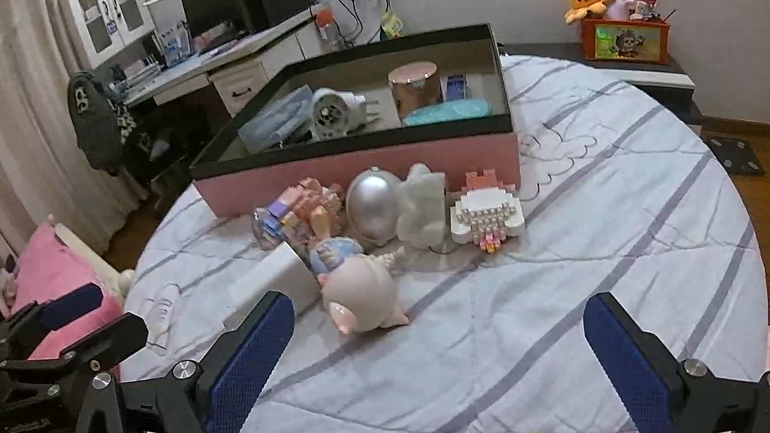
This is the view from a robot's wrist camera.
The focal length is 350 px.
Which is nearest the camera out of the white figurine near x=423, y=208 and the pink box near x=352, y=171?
white figurine

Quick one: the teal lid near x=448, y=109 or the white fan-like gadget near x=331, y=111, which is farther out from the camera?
white fan-like gadget

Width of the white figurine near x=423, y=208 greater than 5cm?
No.

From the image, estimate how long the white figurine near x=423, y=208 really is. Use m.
0.052

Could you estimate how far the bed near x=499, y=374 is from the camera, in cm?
14.7

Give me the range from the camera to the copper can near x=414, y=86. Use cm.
29.3

